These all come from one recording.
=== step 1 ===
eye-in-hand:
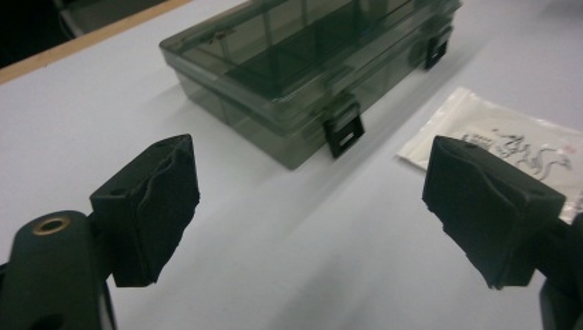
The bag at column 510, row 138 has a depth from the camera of 18.4 cm.
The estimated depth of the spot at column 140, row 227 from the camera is 6.9 cm.
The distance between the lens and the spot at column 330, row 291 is 13.4 cm.
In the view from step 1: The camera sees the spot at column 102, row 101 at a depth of 25.9 cm.
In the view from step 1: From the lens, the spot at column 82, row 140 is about 22.5 cm away.
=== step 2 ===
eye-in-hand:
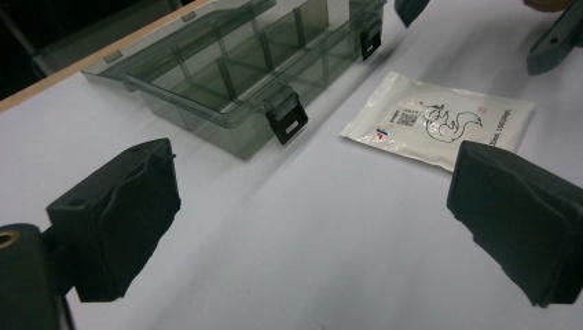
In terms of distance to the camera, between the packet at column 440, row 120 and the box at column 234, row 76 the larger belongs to the box.
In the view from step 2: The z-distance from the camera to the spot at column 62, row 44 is 140.4 cm.
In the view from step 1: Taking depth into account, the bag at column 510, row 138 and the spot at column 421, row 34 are 9.2 cm apart.
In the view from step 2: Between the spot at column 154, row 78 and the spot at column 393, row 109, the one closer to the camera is the spot at column 393, row 109.
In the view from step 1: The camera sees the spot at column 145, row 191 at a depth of 7.2 cm.
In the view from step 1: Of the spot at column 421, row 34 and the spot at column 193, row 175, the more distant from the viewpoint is the spot at column 421, row 34.
